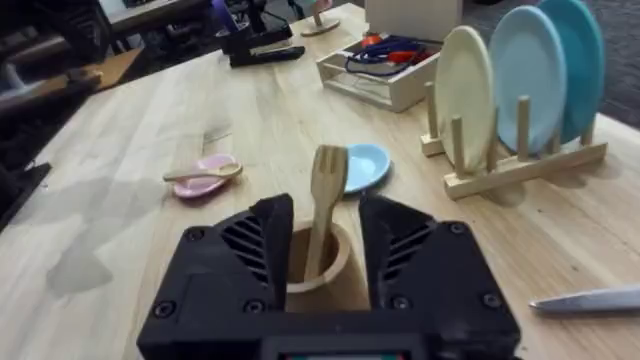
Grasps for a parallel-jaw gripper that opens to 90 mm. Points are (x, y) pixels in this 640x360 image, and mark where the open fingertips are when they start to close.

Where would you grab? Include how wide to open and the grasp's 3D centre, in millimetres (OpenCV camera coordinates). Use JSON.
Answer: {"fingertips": [[176, 202], [237, 158]], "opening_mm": 90, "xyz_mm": [-140, 6, 443]}

